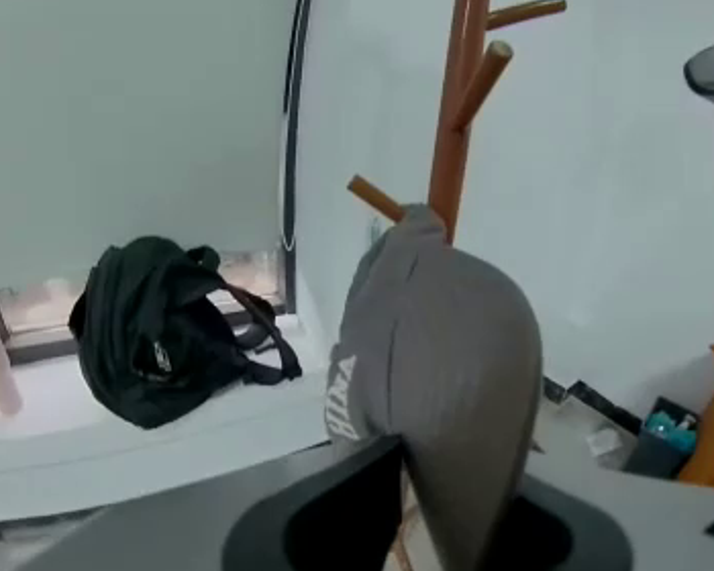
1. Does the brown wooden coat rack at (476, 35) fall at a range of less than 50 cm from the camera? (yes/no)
yes
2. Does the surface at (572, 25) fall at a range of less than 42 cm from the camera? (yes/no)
no
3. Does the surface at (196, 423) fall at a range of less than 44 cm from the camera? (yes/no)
no
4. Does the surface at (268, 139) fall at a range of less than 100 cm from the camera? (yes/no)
yes
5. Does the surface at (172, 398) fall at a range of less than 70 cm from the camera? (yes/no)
yes
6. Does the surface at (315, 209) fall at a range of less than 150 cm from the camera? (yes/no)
yes
